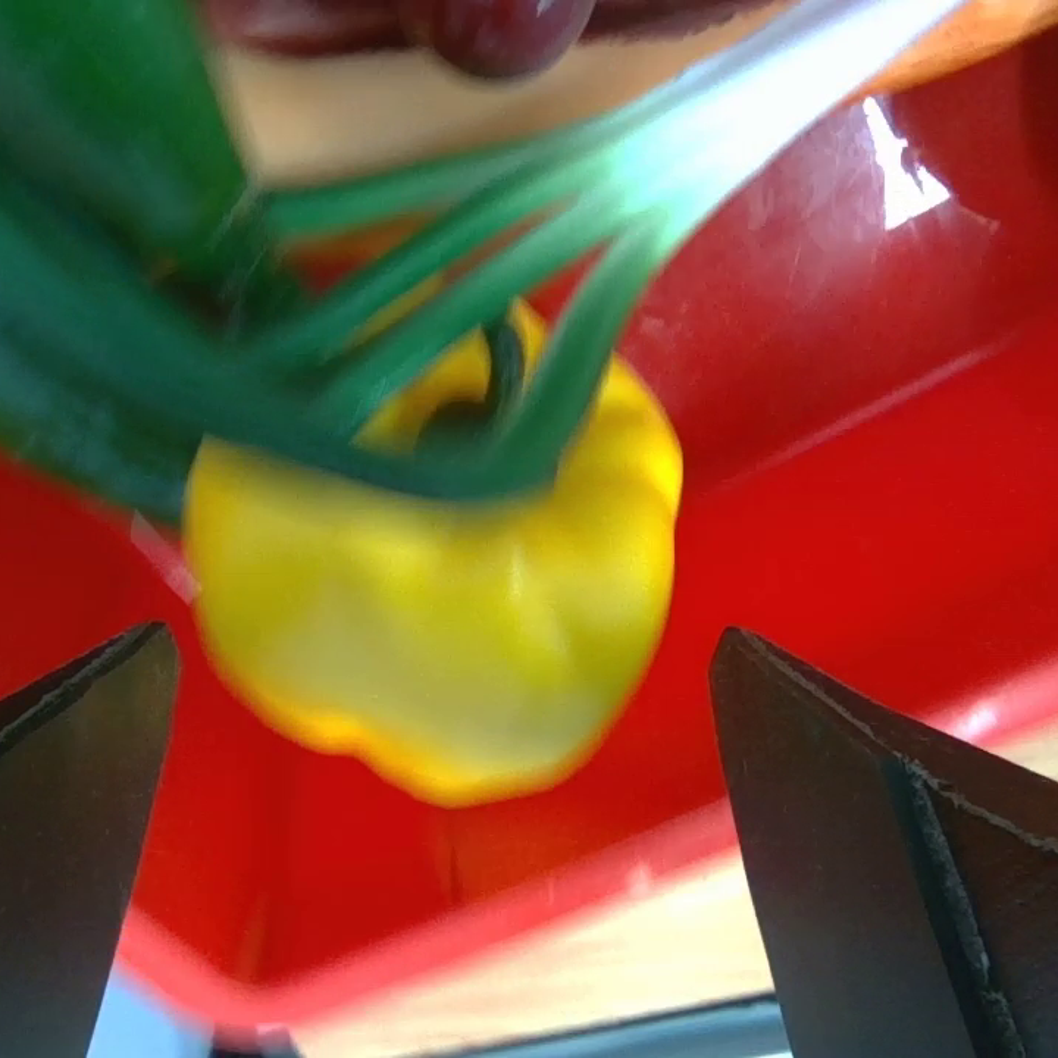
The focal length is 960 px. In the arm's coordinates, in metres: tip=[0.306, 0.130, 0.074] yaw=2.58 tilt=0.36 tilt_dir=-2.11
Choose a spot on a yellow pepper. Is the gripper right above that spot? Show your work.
Yellow pepper: at (432, 629)
Going straight down, the gripper lands at: (444, 659)
Offset right in the image ≈ -0.001 m
Offset up in the image ≈ 0.011 m
Image right, in the arm's axes = (cos(yaw), sin(yaw)) = (cos(2.58), sin(2.58)) = (-0.846, 0.533)
Image up, in the arm's axes = (-sin(yaw), cos(yaw)) = (-0.533, -0.846)
Move = offset right × image right + offset up × image up = -0.001 × (-0.846, 0.533) + 0.011 × (-0.533, -0.846) = (-0.005, -0.010) m
Target = tip + move = (0.306, 0.130) + (-0.005, -0.010) = (0.301, 0.120) m
Distance to move = √((-0.005)² + (-0.010)²) = 0.011 m
Lined up (within 0.02 m)? 0.011 < 0.02, so yes
